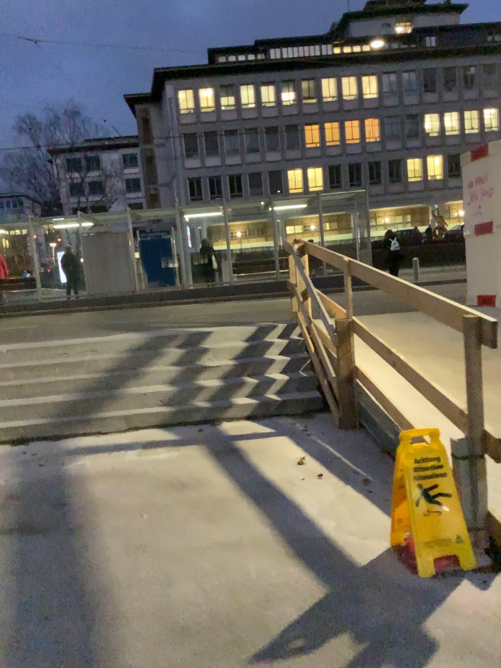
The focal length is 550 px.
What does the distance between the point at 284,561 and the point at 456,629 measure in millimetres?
877

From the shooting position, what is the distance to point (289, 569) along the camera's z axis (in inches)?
104

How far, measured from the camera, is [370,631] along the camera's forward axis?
211cm

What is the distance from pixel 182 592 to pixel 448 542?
123cm

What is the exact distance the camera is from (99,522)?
3406 millimetres

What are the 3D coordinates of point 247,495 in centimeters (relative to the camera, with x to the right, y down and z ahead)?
(-1, 111, 364)

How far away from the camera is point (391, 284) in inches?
139

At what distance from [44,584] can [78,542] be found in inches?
17.4

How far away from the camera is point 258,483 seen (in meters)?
3.87

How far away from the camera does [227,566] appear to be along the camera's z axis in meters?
2.73

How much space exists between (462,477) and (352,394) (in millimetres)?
2228

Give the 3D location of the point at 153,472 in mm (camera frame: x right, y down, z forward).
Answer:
(-736, 1124, 4266)

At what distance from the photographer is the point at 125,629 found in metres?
2.29

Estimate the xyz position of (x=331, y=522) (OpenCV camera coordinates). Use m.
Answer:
(0.47, 1.11, 3.13)

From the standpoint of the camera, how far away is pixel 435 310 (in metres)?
2.94

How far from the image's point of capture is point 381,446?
4301 millimetres

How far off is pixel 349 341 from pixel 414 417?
1014 millimetres
